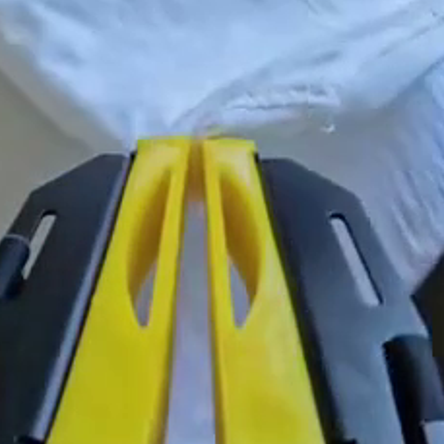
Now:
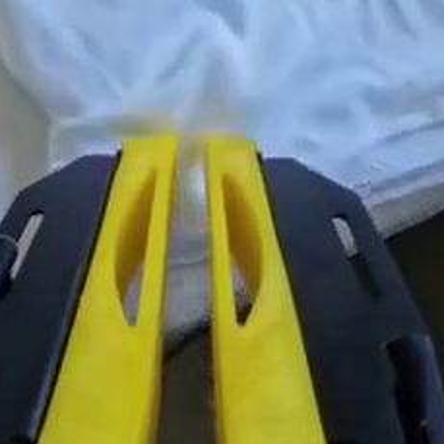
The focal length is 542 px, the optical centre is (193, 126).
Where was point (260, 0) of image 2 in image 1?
hidden
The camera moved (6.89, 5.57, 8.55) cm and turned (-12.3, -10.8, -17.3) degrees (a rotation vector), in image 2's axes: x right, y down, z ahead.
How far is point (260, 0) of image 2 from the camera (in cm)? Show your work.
Same point in image 1: hidden, so can't triangulate
Estimated depth ≈ 21.6 cm
